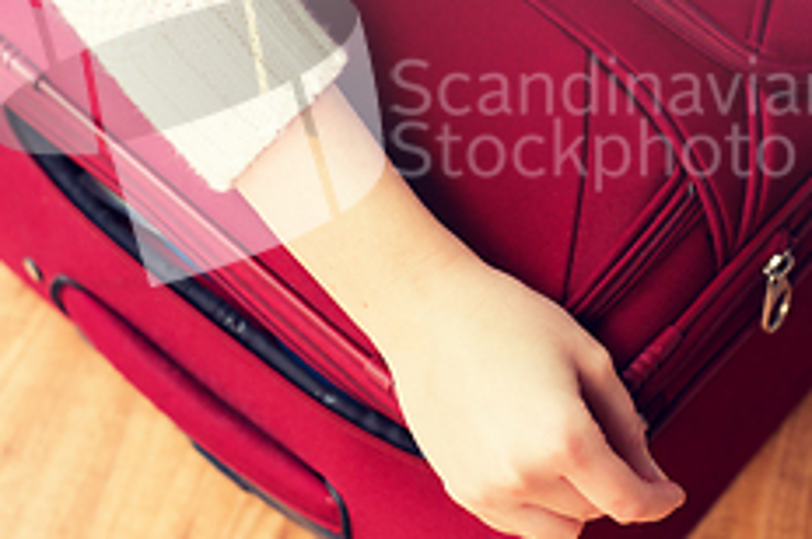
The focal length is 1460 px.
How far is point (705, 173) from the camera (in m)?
0.53
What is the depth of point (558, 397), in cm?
47.2
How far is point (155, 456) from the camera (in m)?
0.69
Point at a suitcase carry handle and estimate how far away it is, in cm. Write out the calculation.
Pixel: (204, 414)
Edge pixels: (54, 285), (348, 537)
Size in pixels = √((348 - 54)² + (537 - 285)²) = 387 px
Real size ≈ 16.0 cm
Depth = focal length · real size / size in pixels = 1460 · 16.0 / 387 = 60.4 cm
